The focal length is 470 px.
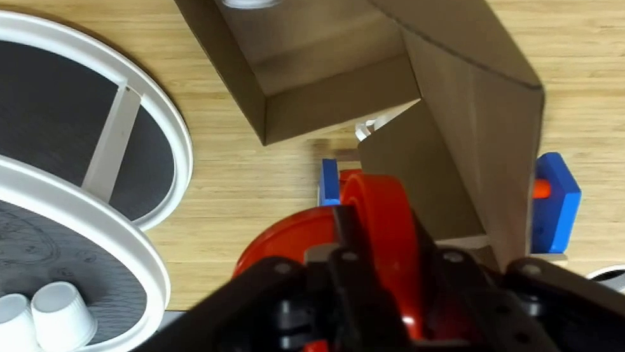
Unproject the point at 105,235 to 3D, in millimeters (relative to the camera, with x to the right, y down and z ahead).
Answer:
(-145, 41, 320)

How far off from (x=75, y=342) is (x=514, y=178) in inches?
14.56

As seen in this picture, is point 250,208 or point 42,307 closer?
point 42,307

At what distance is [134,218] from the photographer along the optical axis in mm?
561

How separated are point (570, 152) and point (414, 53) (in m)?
0.278

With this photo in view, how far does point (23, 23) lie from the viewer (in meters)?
0.374

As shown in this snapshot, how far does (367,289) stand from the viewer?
0.105m

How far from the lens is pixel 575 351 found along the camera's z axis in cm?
11.1

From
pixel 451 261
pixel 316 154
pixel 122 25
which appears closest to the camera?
pixel 451 261

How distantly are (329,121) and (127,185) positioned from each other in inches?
9.82

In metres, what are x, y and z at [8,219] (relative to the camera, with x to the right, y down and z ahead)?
(-0.210, 0.030, 0.315)

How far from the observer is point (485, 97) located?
18.5cm

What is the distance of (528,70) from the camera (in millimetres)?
137

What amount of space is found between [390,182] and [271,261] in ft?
0.187

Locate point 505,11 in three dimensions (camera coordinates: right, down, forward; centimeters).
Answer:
(16.5, -14.1, 40.9)

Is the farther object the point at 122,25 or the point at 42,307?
the point at 122,25

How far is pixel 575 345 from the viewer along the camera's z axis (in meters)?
0.111

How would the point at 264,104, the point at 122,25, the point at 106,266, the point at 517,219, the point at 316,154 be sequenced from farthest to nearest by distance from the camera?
the point at 316,154
the point at 264,104
the point at 122,25
the point at 106,266
the point at 517,219

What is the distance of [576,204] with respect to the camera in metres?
0.469

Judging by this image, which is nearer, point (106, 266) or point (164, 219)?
point (106, 266)

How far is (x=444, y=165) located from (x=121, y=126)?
0.256 meters

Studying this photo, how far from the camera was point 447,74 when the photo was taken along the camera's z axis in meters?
0.247

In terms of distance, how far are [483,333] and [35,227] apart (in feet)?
1.059
